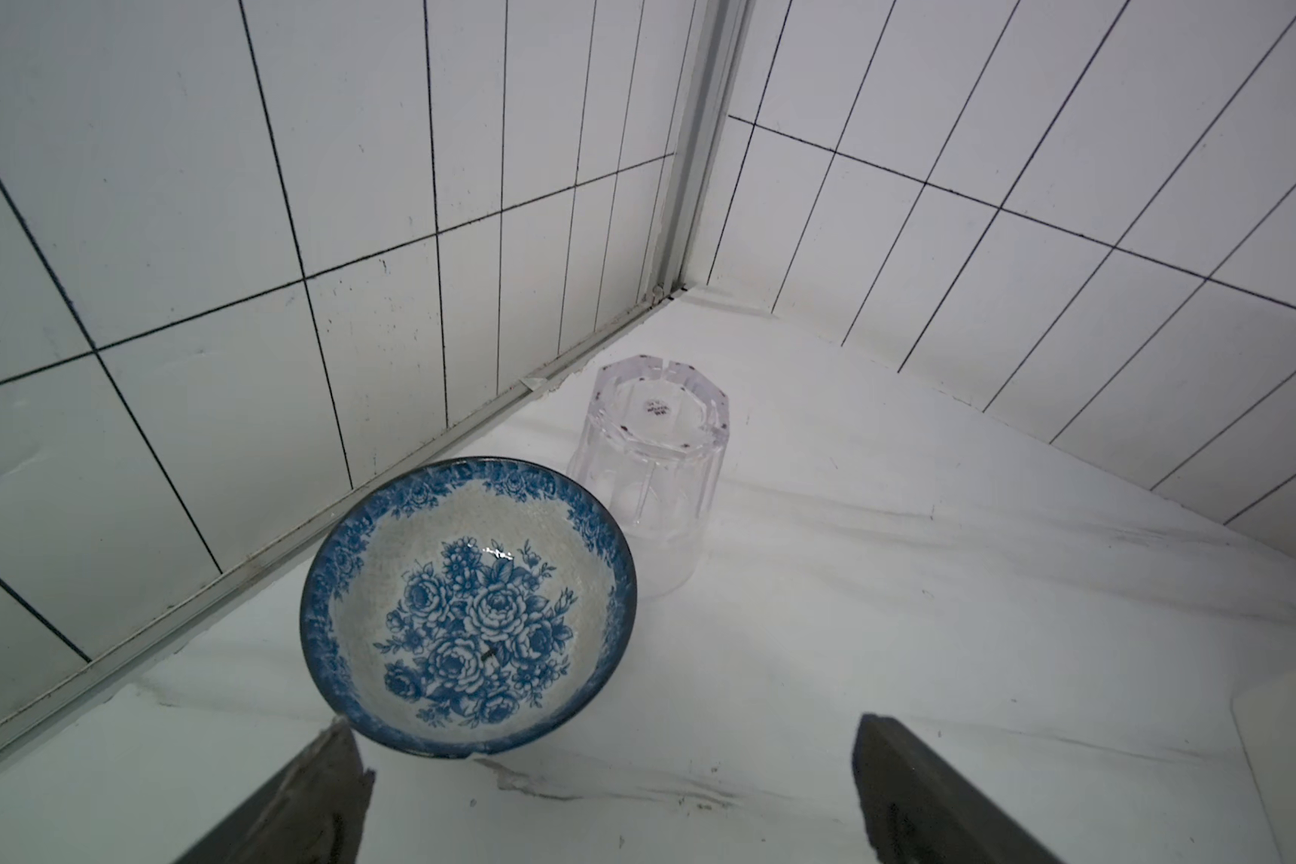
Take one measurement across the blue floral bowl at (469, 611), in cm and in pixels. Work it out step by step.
Physical span ≈ 12.0 cm
Edges: (314, 682), (621, 533)
Span in pixels = √((621 − 314)² + (682 − 533)²) = 341 px
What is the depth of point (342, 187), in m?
0.249
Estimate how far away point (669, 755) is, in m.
0.206
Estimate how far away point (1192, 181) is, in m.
0.334
